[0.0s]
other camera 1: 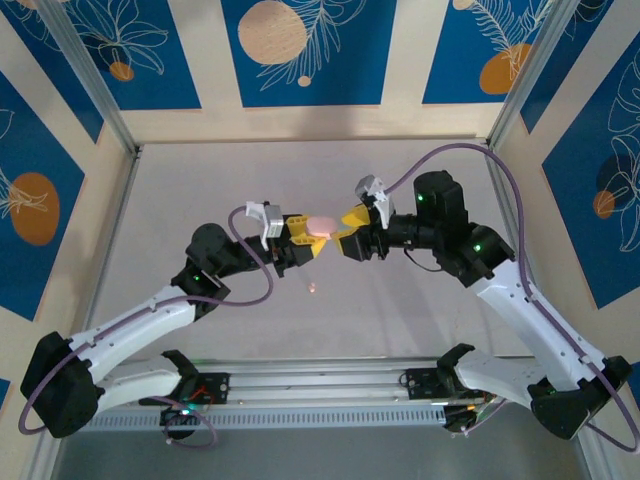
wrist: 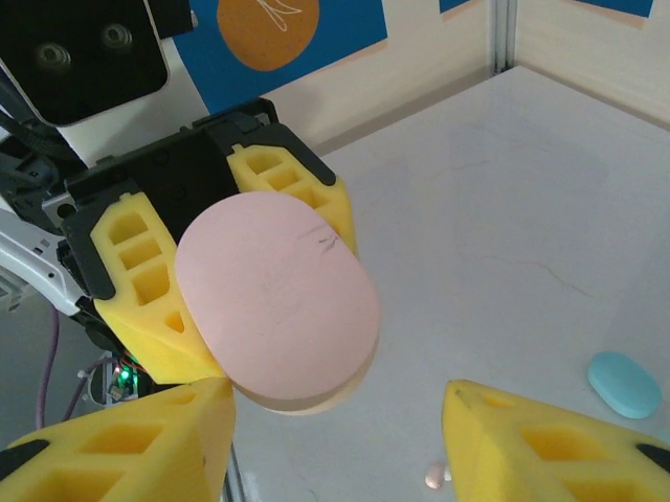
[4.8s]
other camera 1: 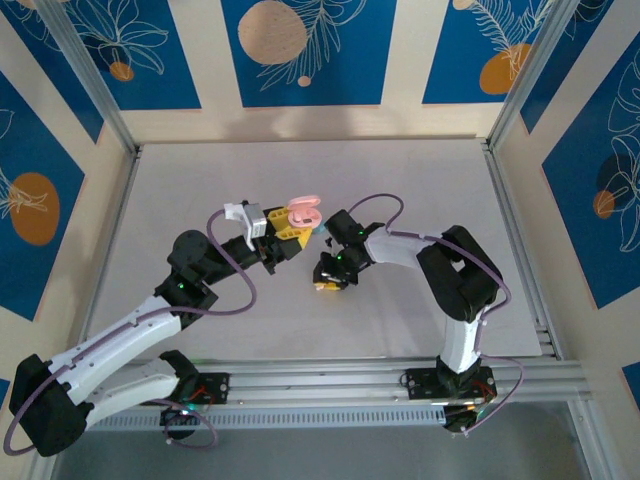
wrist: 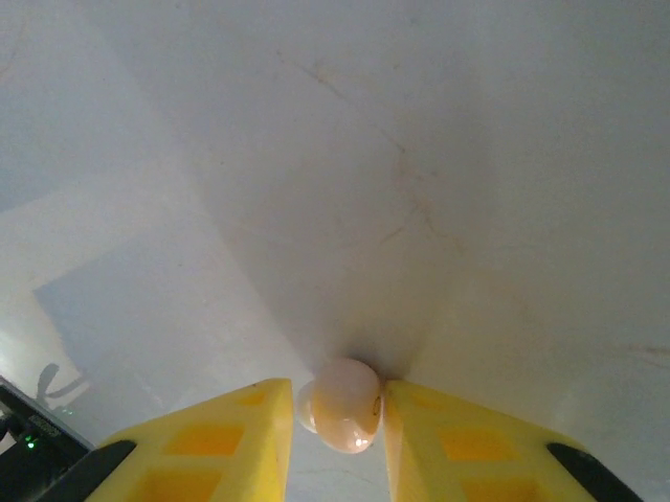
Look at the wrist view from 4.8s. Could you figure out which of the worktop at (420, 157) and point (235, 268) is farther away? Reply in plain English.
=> Point (235, 268) is further.
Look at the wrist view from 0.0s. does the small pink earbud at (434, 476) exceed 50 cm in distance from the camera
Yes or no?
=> No.
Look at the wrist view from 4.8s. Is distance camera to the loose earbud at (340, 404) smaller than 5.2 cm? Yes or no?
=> No.
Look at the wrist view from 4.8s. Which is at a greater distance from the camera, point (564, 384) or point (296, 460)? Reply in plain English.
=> Point (296, 460) is the more distant one.
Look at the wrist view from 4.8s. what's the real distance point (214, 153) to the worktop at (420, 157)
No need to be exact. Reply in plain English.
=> roughly 4 cm
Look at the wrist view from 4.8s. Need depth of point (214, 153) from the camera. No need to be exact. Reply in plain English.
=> It's roughly 8 cm from the lens.
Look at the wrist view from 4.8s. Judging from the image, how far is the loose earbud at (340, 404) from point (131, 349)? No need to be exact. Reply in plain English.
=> Best guess: 12 cm.
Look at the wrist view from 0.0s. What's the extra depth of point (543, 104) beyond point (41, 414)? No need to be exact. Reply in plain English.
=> Depth difference is 20 cm.
